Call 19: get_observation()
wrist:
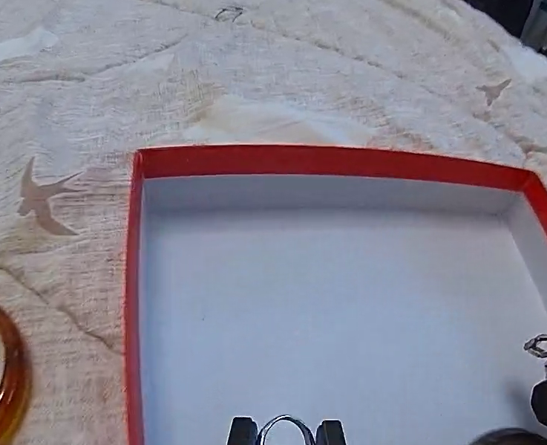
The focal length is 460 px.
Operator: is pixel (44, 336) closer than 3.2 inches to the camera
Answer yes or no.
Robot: No.
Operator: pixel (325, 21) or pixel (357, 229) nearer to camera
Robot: Pixel (357, 229).
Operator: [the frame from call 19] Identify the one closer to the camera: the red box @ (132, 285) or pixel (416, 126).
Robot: The red box @ (132, 285).
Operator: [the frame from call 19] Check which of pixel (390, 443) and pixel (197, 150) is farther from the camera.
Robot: Pixel (197, 150).
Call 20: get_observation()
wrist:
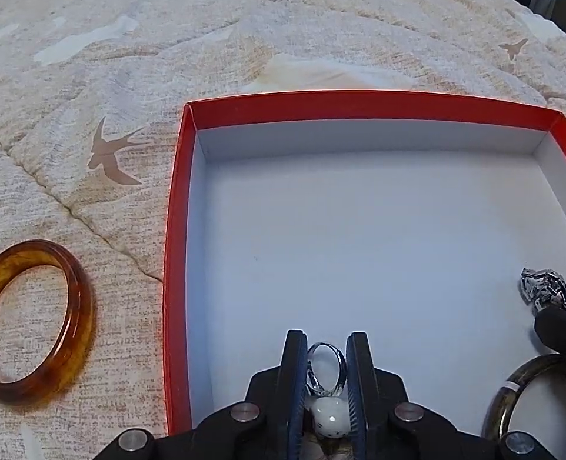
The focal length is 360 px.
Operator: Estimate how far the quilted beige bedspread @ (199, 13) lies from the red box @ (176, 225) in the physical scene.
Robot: 11.5 inches.
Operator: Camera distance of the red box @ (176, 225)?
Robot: 4.8 inches.
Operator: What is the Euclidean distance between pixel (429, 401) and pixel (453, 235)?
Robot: 3.1 inches.
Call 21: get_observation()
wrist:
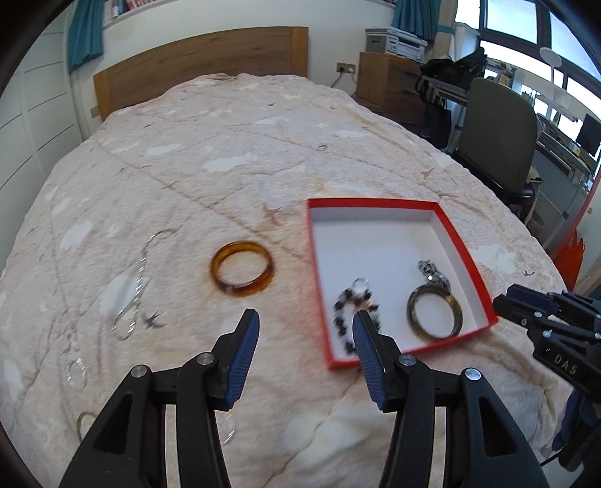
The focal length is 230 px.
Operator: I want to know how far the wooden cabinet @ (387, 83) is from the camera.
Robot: 47.4 inches.
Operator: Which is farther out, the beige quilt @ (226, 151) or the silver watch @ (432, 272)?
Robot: The beige quilt.
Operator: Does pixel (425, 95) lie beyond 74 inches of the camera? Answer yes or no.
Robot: No.
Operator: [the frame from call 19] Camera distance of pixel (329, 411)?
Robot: 6.3 inches.
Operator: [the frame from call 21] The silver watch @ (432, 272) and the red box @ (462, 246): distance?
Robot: 2.3 inches.
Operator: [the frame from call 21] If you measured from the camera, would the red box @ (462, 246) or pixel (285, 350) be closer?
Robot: Pixel (285, 350).
